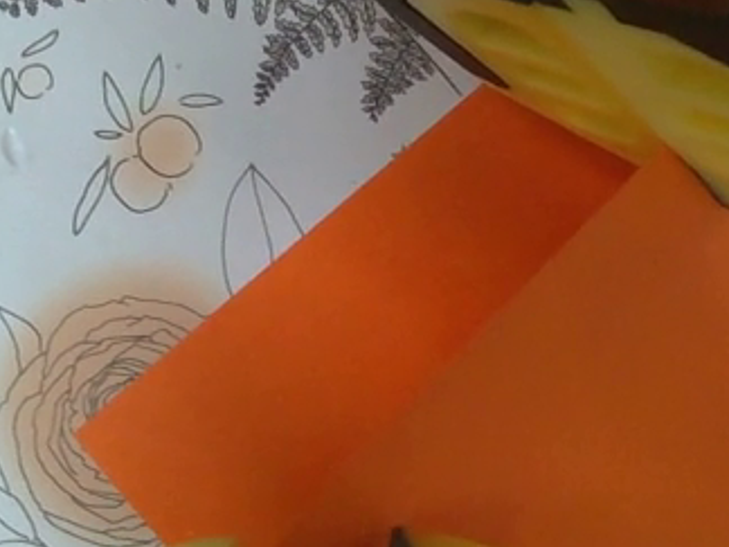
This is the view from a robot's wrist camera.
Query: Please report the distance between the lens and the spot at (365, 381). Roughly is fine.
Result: 5 inches
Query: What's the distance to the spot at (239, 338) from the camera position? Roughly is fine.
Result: 5 inches
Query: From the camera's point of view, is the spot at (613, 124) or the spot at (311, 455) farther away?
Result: the spot at (311, 455)
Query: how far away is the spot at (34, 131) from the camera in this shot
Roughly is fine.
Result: 5 inches
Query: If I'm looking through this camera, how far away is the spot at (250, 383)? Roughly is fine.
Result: 5 inches
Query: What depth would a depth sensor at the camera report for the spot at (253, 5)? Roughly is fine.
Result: 6 inches
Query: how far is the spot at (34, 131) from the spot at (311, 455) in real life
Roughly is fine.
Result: 3 inches
